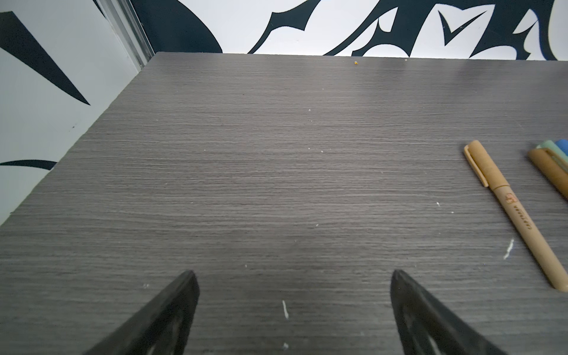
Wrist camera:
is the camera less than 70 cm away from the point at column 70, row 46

yes

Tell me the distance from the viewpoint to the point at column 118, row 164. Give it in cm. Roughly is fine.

22 cm

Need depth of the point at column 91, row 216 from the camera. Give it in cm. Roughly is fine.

18 cm

